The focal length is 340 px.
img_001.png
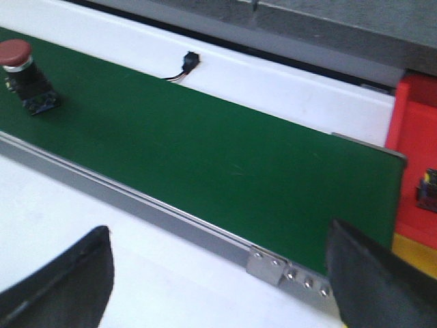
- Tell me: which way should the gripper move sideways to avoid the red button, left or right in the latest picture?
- Right.
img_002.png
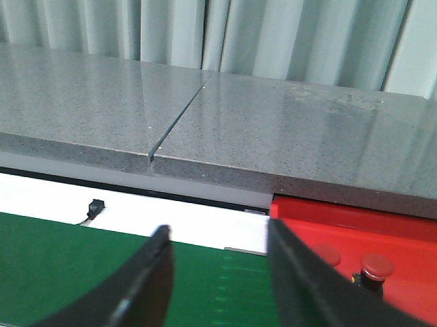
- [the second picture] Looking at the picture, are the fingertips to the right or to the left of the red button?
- Left.
